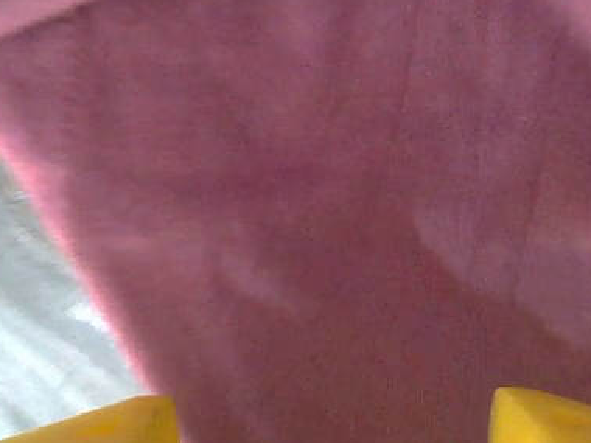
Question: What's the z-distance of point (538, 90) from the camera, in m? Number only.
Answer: 0.092

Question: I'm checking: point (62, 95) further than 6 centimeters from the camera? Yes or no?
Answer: Yes.

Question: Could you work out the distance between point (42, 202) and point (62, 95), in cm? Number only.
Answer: 2.0

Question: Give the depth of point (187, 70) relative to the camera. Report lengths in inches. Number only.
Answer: 4.2

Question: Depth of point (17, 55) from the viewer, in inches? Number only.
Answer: 4.5

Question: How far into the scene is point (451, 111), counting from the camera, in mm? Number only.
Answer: 96

